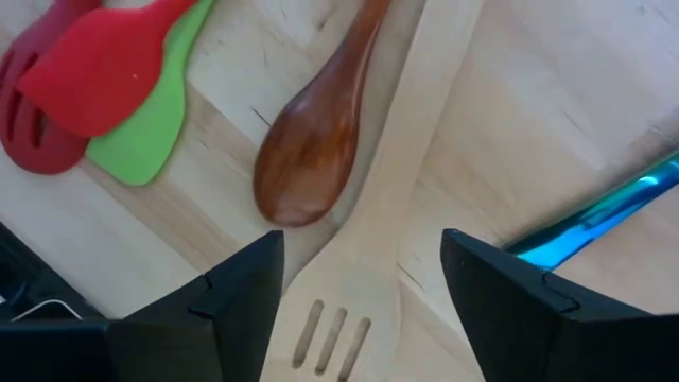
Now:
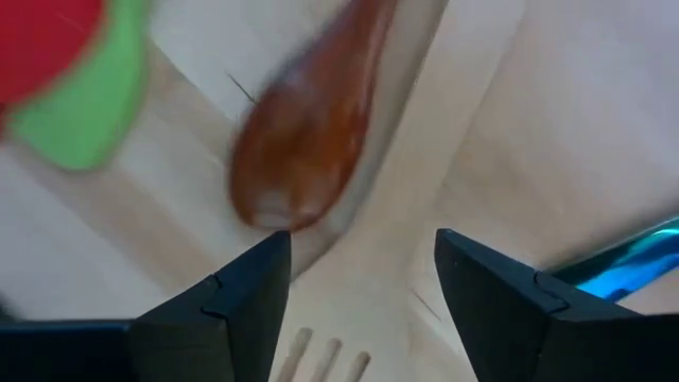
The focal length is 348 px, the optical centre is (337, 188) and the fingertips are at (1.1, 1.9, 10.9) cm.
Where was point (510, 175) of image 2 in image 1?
[469, 171]
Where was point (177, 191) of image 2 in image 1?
[214, 198]
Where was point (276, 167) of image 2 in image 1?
[289, 175]
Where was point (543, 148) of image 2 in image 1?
[493, 149]
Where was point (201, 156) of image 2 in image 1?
[233, 170]
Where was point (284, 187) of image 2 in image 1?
[297, 190]
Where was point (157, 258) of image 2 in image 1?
[197, 249]
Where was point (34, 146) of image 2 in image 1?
[104, 168]
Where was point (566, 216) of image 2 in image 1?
[516, 200]
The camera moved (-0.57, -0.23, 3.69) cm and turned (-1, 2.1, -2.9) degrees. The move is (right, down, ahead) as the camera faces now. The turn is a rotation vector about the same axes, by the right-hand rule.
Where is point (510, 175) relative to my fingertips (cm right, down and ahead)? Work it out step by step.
In image 1: (469, 171)
Lens distortion: small
With the camera's turn undone = (469, 171) rotated by (1, -2.1, 2.9) degrees = (456, 171)
Shift in x = 456 - 510 = -54 px
Pixels from centre = 456 - 337 = 119 px
Depth = (focal length * move right - pixels from centre * move ahead) / shift = (348 * (-0.57) - 119 * 3.69) / (-54) = (-198.36 - 439.11) / (-54) = -637.47 / (-54) = 11.8 cm
Right of the camera = (x - centre x) * depth / focal length = (510 - 337) * 11.8 / 348 = 5.9 cm
Down from the camera = (y - centre y) * depth / focal length = (175 - 188) * 11.8 / 348 = -0.4 cm
Offset = (right, down, depth) - fingertips = (5.9, -0.4, 11.8) - (1.1, 1.9, 10.9) = (4.8, -2.3, 0.9) cm
Would closing now pinch that exact spot? no
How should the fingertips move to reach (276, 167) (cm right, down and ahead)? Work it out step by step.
In image 1: (289, 175)
Lens distortion: small
With the camera's turn undone = (289, 175) rotated by (1, -2.1, 2.9) degrees = (277, 166)
Shift in x = 277 - 276 = 1 px, too small to triangulate
Depth ≈ 11.2 cm
Right of the camera = (x - centre x) * depth / focal length = (276 - 337) * 11.2 / 348 = -2.0 cm
Down from the camera = (y - centre y) * depth / focal length = (167 - 188) * 11.2 / 348 = -0.7 cm
Offset = (right, down, depth) - fingertips = (-2.0, -0.7, 11.2) - (1.1, 1.9, 10.9) = (-3.1, -2.6, 0.3) cm
Would closing now pinch that exact spot? no
